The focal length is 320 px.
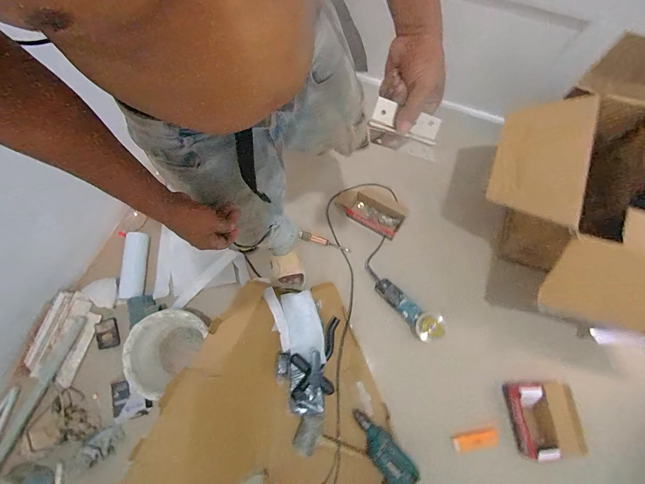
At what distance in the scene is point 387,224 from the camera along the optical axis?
1161mm

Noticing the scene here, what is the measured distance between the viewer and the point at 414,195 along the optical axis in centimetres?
124.2

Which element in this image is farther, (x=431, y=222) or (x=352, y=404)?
(x=431, y=222)

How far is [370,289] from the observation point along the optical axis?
1.13 m

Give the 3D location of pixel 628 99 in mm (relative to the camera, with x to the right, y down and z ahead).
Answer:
(803, -374, 839)

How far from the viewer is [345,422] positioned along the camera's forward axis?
97.8cm

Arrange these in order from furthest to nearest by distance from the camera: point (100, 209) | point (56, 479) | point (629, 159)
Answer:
point (100, 209), point (56, 479), point (629, 159)

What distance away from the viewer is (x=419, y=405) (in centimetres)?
102.2

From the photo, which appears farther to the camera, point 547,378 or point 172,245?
point 172,245

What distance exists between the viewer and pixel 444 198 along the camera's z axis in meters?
1.23

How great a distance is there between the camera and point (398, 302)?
1053 millimetres

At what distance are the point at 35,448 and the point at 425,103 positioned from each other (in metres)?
1.35

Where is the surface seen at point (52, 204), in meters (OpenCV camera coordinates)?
(-0.862, -0.118, 1.021)

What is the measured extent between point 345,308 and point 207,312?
460 mm

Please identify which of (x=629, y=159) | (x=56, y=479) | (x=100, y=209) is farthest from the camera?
(x=100, y=209)

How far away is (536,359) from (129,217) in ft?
4.84

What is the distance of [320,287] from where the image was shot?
3.645 feet

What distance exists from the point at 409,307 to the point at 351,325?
8.03 inches

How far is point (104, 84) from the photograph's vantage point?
349 mm

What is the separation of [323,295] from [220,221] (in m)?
0.64

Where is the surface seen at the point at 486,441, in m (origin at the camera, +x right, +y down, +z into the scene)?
(0.502, 0.611, 0.979)

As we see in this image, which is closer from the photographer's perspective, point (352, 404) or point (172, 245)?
point (352, 404)

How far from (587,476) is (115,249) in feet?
5.35
